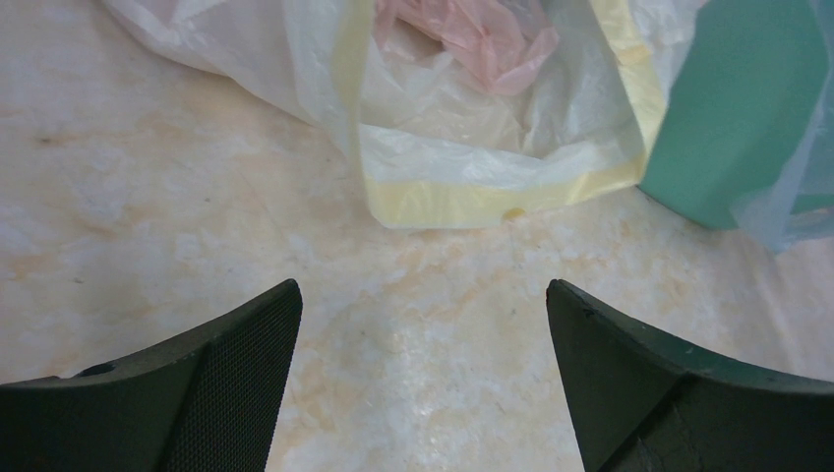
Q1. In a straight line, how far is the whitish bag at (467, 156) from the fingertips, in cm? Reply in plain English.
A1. Straight-line range from the fingertips to the whitish bag at (467, 156): 13.4 centimetres.

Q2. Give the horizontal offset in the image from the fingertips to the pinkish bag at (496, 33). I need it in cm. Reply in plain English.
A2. The left-right offset of the pinkish bag at (496, 33) with respect to the end effector is 5.8 centimetres right.

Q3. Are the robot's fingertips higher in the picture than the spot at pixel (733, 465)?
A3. Yes.

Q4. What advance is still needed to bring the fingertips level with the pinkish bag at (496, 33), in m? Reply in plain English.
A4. The approach depth from the fingertips to the pinkish bag at (496, 33) is about 0.265 metres.

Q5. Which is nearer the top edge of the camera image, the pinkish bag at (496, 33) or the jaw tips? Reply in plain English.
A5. The pinkish bag at (496, 33) is nearer the top of the camera image than the jaw tips.

